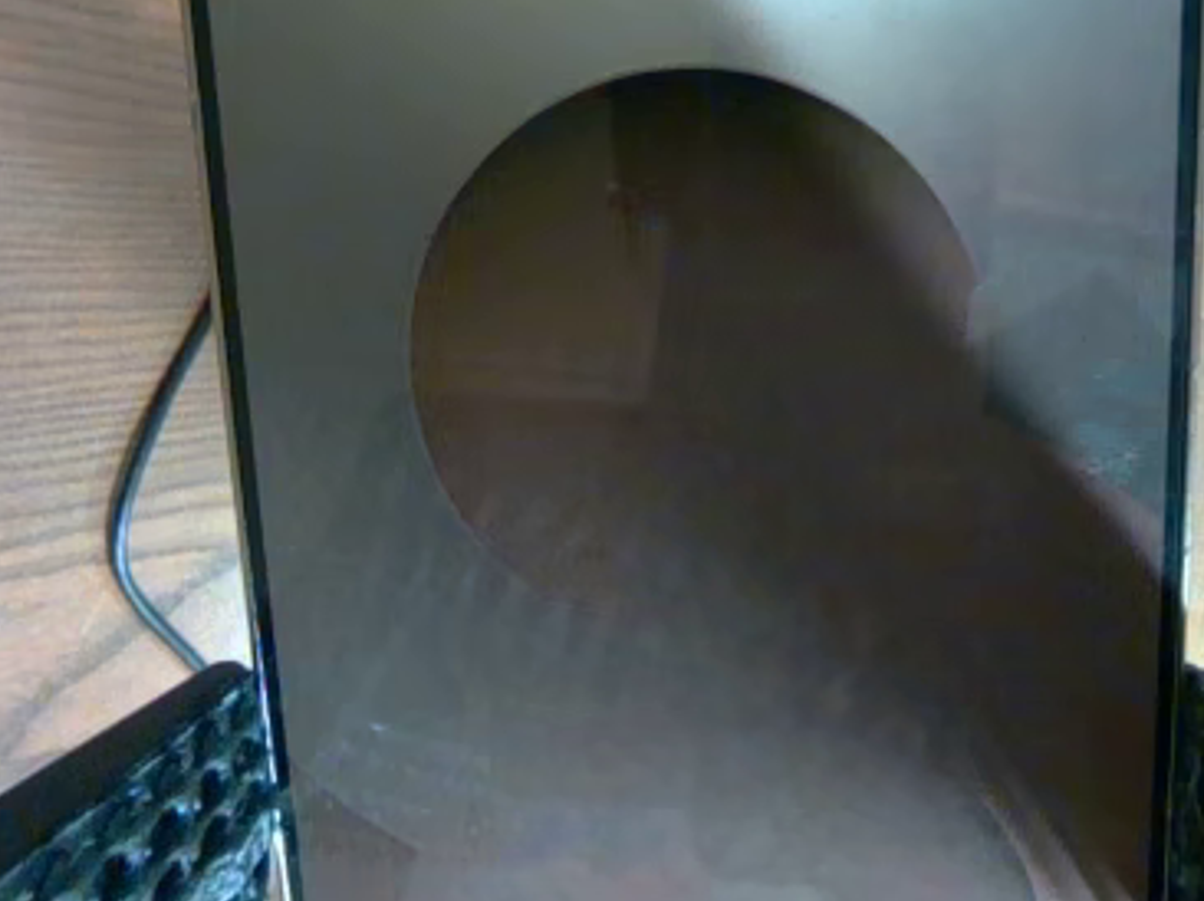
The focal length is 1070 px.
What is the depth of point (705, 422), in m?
0.083
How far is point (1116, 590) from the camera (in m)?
0.084
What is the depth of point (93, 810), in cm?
7.0
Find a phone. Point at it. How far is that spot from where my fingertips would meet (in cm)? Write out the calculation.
Where the fingertips would meet: pixel (708, 727), depth ≈ 9.5 cm
Phone: pixel (699, 37), depth ≈ 7.8 cm
Forward = object depth - fingertip depth = 7.8 - 9.5 = -1.7 cm
Right of the fingertips ≈ 0.0 cm
Down from the fingertips ≈ -5.6 cm
Straight-line distance = √(forward² + right² + down²) = √((-1.7)² + 0.0² + (-5.6)²) = 5.9 cm
